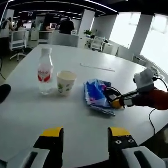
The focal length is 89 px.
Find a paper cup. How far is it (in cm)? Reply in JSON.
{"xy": [65, 82], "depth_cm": 29.2}
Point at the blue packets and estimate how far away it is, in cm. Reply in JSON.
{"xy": [95, 94], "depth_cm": 33.7}
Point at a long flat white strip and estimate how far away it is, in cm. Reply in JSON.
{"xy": [98, 67], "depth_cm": 65.9}
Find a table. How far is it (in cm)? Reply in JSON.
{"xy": [24, 115], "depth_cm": 22.0}
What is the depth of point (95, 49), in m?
3.245
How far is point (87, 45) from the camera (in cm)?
343.2
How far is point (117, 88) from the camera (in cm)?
48.7
